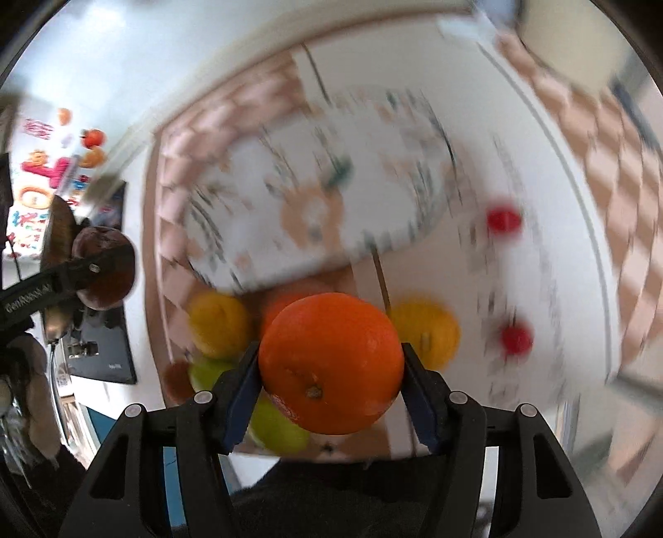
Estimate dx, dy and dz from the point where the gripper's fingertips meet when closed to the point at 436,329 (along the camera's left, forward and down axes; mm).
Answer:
(-64, 17, -7)

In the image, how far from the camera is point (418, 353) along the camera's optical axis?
14.7cm

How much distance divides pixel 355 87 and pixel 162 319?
388 millimetres

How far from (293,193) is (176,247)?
0.613 feet

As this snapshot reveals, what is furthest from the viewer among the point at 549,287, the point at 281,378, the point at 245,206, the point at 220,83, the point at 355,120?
the point at 220,83

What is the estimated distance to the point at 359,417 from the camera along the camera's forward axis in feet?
0.284

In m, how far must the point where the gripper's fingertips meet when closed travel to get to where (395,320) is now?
0.054

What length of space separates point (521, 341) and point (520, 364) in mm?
36

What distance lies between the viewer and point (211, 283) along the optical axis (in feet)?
0.765

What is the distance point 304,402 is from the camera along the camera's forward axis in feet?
0.288

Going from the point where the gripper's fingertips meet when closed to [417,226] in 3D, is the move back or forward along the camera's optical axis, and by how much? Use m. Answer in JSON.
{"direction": "forward", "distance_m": 0.049}

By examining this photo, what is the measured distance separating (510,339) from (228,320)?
22.9cm

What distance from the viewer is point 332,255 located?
0.202m

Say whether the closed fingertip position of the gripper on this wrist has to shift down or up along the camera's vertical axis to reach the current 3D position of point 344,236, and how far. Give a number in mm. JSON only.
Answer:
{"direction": "up", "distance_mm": 73}

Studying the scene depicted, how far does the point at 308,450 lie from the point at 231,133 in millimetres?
393

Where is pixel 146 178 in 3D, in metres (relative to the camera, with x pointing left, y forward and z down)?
(0.328, 0.345, -0.185)

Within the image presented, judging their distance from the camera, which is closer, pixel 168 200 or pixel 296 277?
pixel 296 277

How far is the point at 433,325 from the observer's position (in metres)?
0.147

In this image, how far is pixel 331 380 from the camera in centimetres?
8.4

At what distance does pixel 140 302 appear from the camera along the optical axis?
325 millimetres

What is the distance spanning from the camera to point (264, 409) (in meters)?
0.195

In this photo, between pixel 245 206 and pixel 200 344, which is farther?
pixel 245 206

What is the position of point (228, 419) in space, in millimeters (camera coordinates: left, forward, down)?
(30, 63, 41)

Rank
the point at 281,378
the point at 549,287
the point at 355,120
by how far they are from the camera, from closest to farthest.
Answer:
the point at 281,378, the point at 549,287, the point at 355,120

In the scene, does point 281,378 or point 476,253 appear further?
point 476,253

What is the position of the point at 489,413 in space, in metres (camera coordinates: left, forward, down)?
(-0.051, 0.062, 0.042)

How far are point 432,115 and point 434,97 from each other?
2.8cm
